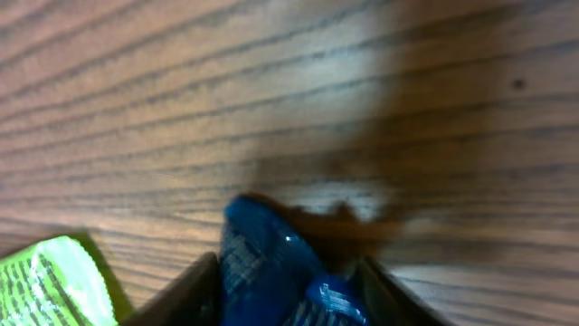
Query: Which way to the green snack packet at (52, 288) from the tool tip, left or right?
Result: Left
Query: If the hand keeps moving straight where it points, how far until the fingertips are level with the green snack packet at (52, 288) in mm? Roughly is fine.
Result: 33mm
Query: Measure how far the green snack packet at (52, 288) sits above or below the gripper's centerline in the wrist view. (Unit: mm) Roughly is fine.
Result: 46mm down
